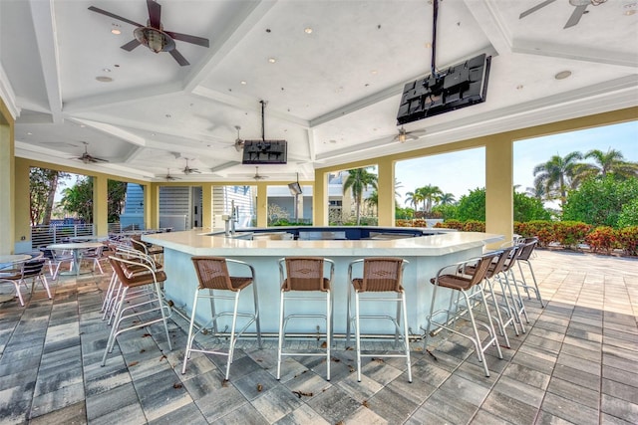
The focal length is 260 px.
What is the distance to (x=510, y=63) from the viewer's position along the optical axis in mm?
3830

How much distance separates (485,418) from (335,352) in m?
1.18

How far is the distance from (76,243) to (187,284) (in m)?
4.90

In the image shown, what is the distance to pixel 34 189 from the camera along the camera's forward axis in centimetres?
989

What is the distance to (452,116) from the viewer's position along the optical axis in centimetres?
608

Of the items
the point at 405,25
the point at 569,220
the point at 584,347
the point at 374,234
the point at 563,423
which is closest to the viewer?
the point at 563,423

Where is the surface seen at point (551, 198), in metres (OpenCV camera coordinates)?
(15.03, -0.90, 16.78)

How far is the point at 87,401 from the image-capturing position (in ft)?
5.89

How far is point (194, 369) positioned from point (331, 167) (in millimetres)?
8822

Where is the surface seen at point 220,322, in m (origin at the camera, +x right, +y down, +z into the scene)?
(-1.04, 1.18, 2.76)

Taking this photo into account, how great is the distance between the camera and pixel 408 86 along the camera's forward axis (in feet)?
11.4

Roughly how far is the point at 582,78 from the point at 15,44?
26.6ft

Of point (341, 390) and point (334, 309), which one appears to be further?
point (334, 309)

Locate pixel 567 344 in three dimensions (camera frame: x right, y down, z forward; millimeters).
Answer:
(2498, 1332, 2609)

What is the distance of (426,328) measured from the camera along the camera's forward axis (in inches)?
103

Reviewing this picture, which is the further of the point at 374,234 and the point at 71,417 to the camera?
the point at 374,234

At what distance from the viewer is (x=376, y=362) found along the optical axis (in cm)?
226

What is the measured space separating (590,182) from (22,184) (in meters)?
19.2

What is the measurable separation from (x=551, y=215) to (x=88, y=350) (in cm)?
1393

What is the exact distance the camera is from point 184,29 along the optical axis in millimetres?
3199

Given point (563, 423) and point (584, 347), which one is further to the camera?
point (584, 347)

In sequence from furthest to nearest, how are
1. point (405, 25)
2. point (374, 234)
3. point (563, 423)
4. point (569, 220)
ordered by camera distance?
point (569, 220) > point (374, 234) > point (405, 25) > point (563, 423)

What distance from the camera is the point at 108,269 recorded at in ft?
20.1
